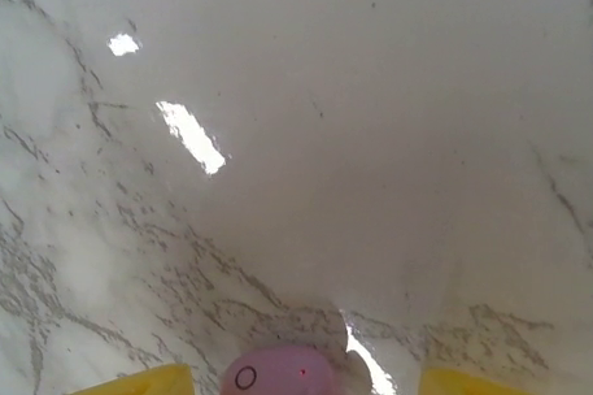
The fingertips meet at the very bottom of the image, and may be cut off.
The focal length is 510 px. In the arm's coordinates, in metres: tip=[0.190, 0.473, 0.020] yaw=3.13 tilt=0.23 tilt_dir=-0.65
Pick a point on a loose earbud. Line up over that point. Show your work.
Loose earbud: pixel (282, 390)
Where the gripper would land: (311, 382)
Offset right in the picture ≈ -0.004 m
Offset up in the picture ≈ 0.003 m
Picture right, in the arm's axes = (cos(yaw), sin(yaw)) = (cos(3.13), sin(3.13)) = (-1.000, 0.012)
Picture up, in the arm's axes = (-sin(yaw), cos(yaw)) = (-0.012, -1.000)
Move = offset right × picture right + offset up × picture up = -0.004 × (-1.000, 0.012) + 0.003 × (-0.012, -1.000) = (0.004, -0.003) m
Target = tip + move = (0.190, 0.473) + (0.004, -0.003) = (0.194, 0.470) m
Length of the move = √(0.004² + (-0.003)²) = 0.005 m
Lined up already (within 0.02 m)? 0.005 < 0.02, so yes
